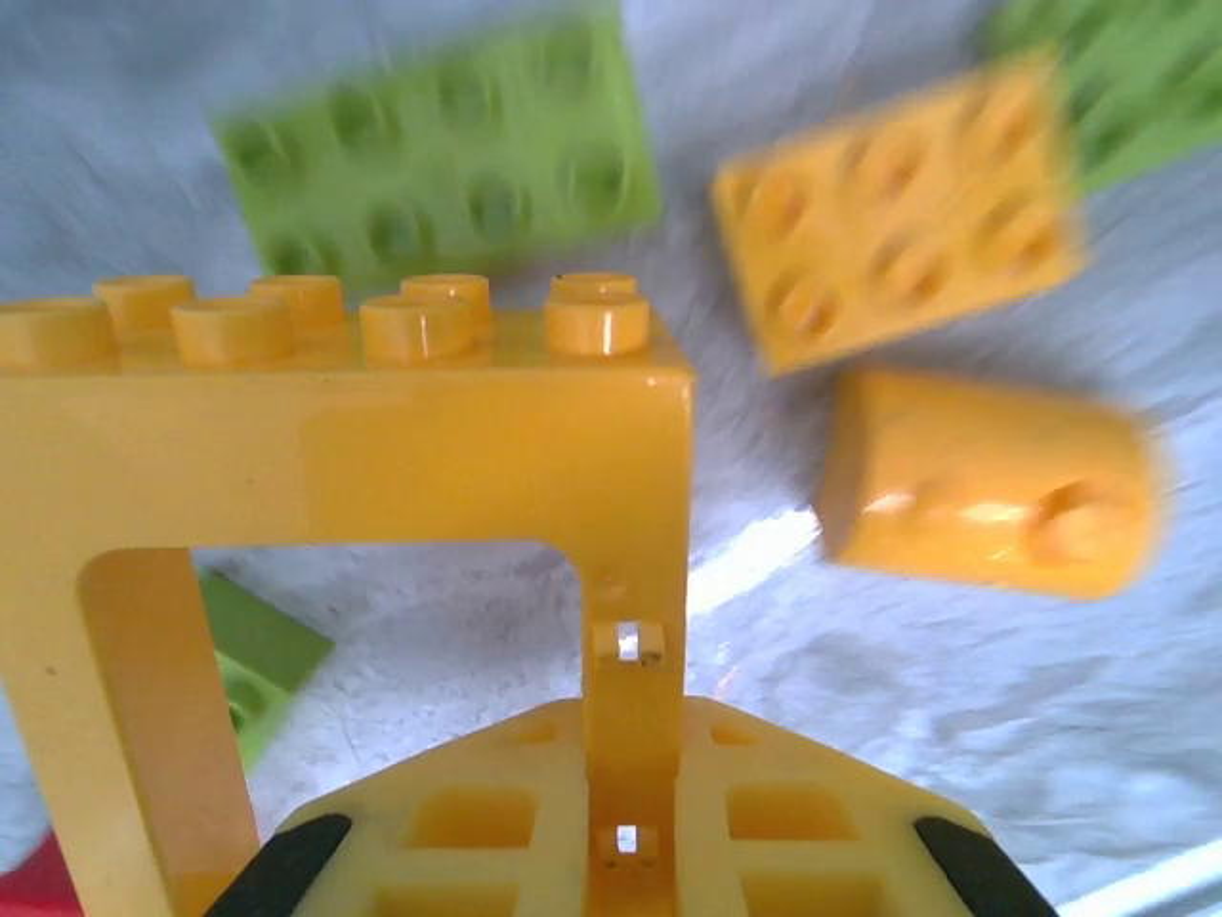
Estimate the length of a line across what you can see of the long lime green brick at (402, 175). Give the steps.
True size ≈ 6.3 cm
Endpoints: (246, 220), (639, 107)
Size in pixels = √((639 - 246)² + (220 - 107)²) = 409 px
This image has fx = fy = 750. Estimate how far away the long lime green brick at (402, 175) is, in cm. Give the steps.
Distance from the camera = focal length · true size / size in pixels = 750 · 6.3 / 409 = 11.6 cm
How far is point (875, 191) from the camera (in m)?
0.108
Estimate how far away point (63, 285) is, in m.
0.141
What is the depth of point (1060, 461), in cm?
10.9
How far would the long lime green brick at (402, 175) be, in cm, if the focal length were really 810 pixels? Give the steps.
Distance from the camera = focal length · true size / size in pixels = 810 · 6.3 / 409 = 12.5 cm
